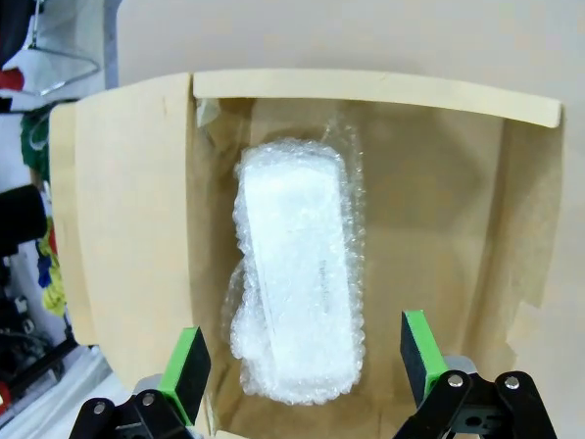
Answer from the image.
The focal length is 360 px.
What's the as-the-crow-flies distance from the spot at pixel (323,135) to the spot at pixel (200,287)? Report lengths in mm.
129 mm
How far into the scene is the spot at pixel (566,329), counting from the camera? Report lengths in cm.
23 cm
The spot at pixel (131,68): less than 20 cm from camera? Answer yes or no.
No
